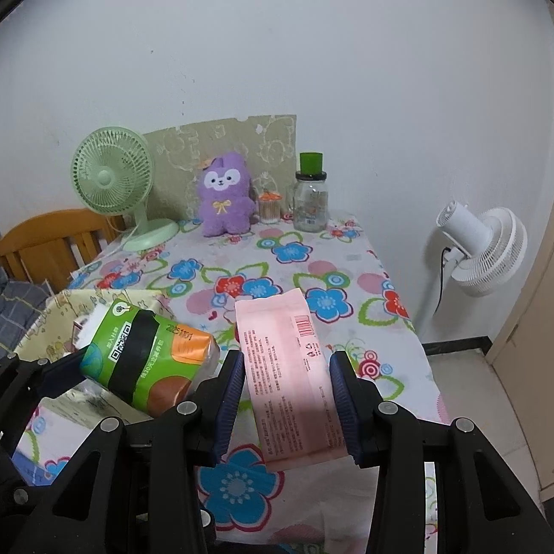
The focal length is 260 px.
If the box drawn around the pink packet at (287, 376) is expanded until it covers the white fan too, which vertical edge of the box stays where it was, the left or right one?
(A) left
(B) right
A

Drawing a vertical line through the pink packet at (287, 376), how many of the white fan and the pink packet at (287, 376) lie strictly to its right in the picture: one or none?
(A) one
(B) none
A

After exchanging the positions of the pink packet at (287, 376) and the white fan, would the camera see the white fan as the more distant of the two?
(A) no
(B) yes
A

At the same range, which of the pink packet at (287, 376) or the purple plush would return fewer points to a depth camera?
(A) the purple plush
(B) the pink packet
B

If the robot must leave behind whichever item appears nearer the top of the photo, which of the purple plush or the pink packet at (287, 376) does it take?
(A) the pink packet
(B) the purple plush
A

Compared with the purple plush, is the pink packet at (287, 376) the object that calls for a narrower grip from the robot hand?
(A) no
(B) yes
B

